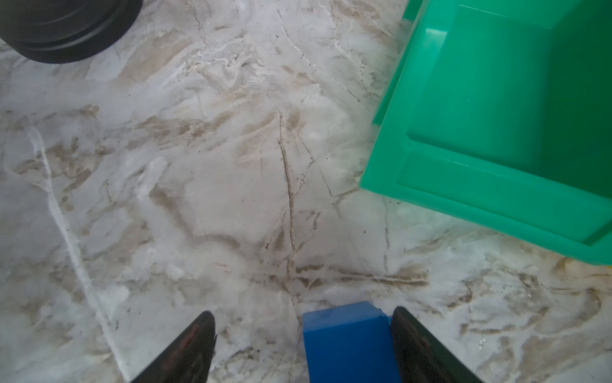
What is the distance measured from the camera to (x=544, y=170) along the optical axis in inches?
5.31

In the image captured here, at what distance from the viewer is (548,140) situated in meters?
0.138

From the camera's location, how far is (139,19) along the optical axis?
17.2 cm

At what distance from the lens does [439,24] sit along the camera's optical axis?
0.247 ft

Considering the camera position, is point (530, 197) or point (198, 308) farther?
point (198, 308)

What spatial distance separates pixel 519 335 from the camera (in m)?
0.119

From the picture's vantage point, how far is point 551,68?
0.155m

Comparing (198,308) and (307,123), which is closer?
(198,308)

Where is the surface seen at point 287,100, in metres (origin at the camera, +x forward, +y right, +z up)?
(0.156, -0.011, 0.067)

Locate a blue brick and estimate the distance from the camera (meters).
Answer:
(347,341), 0.089 meters

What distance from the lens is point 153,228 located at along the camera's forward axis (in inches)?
5.28

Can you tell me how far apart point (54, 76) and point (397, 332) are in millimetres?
273

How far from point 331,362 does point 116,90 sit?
214 millimetres

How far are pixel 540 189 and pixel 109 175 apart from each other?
0.783 ft

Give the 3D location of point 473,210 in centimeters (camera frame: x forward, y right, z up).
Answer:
(10.7, 8.6, -0.5)

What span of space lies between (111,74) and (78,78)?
24mm

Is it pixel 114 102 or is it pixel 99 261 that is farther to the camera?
pixel 114 102

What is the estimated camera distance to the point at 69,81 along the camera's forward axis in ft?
0.524
